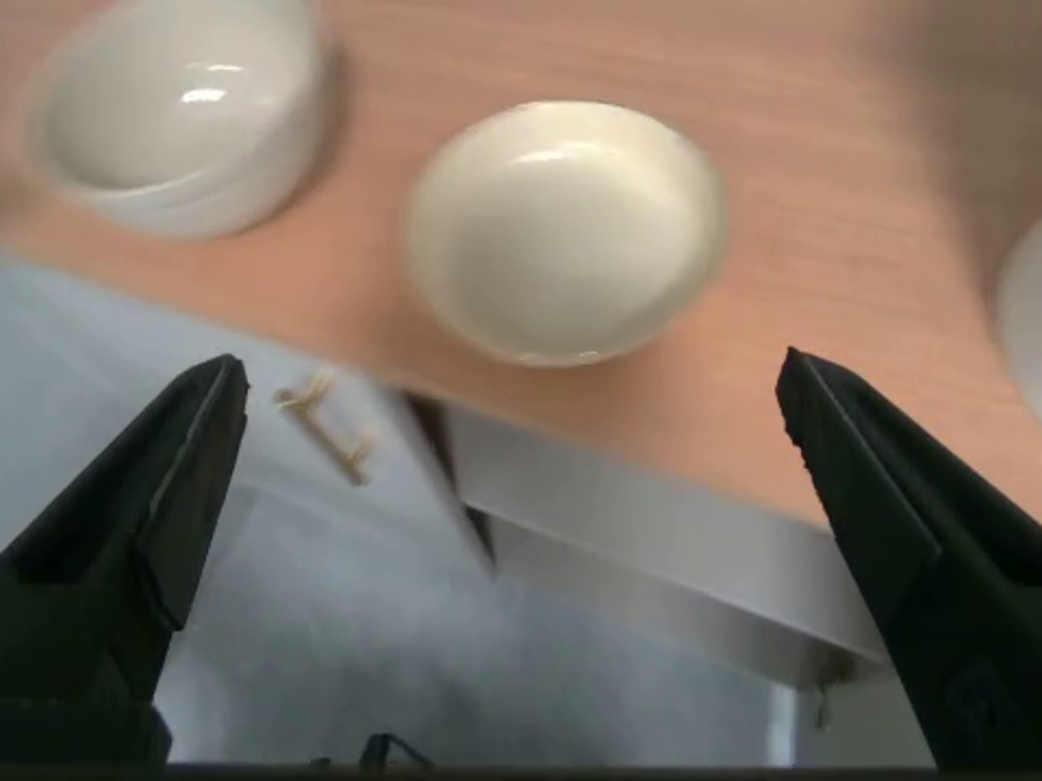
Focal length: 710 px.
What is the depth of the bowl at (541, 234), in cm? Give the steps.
True span: about 14.6 cm
Edges: (407, 234), (723, 234)
Apparent span = 723 - 407 = 316 px
Depth = focal length * true span / apparent span = 710 * 14.6 / 316 = 32.8 cm
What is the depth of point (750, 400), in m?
0.294
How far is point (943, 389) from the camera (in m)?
0.279
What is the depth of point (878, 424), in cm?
9.9
